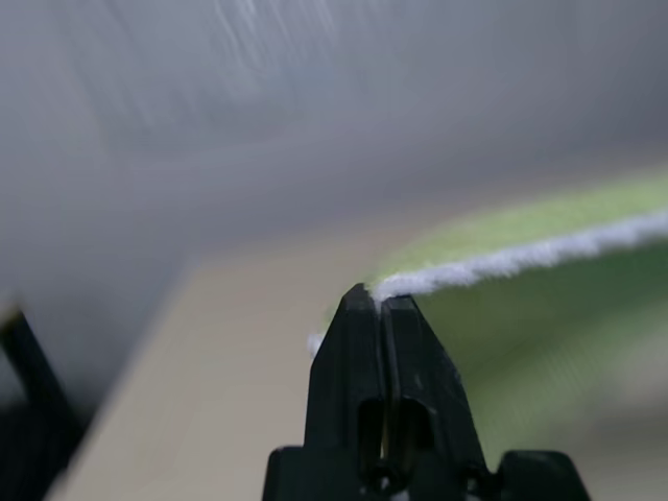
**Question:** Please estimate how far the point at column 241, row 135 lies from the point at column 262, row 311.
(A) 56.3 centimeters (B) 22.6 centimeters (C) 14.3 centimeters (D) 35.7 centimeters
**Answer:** D

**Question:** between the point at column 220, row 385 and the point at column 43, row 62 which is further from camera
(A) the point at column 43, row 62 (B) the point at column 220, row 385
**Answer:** A

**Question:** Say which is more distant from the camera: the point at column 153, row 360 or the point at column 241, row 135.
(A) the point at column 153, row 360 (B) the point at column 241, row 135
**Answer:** B

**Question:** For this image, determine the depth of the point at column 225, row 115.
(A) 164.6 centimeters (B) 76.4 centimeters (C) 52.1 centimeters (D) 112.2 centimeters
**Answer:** B

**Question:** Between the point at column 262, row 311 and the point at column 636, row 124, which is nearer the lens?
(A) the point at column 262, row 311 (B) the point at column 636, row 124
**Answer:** A

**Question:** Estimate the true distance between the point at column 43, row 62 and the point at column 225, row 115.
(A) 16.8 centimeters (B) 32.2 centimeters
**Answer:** B

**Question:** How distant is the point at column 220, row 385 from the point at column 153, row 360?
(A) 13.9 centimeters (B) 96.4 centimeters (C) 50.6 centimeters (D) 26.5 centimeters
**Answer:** A

